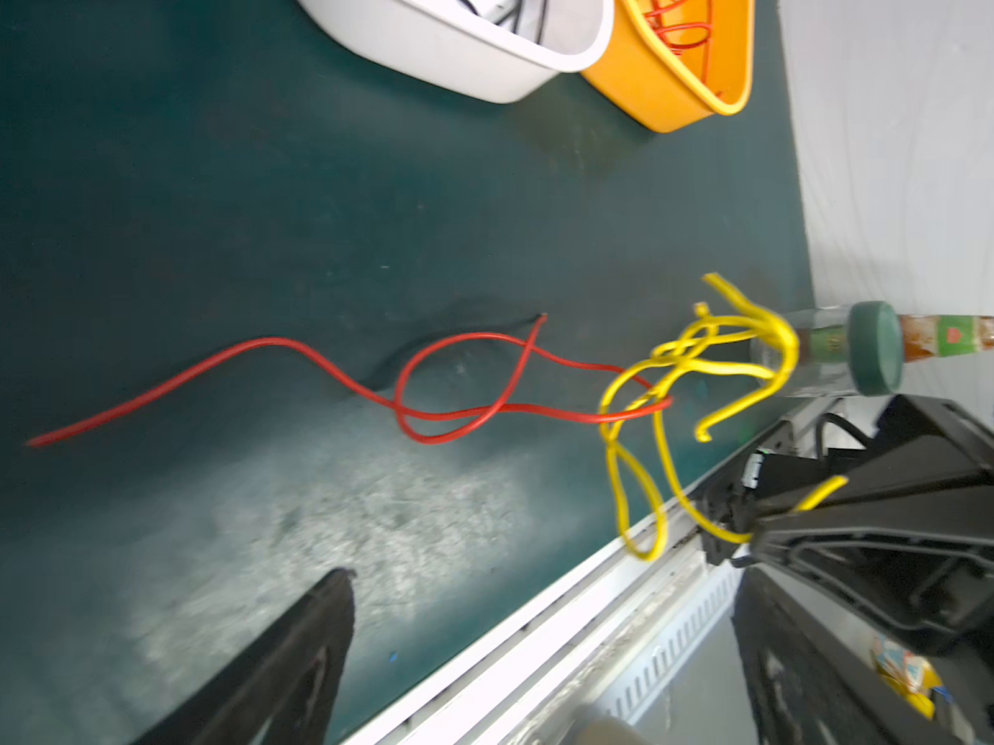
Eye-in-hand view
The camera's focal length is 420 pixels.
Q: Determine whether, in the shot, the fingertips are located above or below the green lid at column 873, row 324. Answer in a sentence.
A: The fingertips appear below the green lid at column 873, row 324 in the shot.
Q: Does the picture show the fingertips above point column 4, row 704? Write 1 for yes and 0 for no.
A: 1.
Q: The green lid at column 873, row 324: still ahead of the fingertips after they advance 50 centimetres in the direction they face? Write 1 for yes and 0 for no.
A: 0
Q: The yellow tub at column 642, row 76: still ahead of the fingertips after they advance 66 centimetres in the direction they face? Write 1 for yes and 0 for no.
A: 0
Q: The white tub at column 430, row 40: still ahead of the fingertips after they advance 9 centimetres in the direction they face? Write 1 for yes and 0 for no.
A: 1
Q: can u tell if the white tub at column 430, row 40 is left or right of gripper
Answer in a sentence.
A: Relative to my fingers, the white tub at column 430, row 40 is on my left.
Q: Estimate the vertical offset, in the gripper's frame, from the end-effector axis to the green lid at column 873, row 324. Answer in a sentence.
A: The TCP, moving up or down in the tool frame to center on the green lid at column 873, row 324, needs to go 5.1 centimetres down.
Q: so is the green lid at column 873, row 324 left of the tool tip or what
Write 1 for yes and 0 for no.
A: 0
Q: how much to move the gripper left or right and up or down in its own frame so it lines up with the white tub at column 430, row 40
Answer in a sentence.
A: In the gripper's frame, pointing the fingers straight at the white tub at column 430, row 40 calls for a shift of 4.6 centimetres to the left and 12.3 centimetres up.
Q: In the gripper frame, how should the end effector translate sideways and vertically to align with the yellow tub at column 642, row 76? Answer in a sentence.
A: To center the yellow tub at column 642, row 76 on the tool axis, the gripper moves 7.3 centimetres to the right and 12.1 centimetres up.
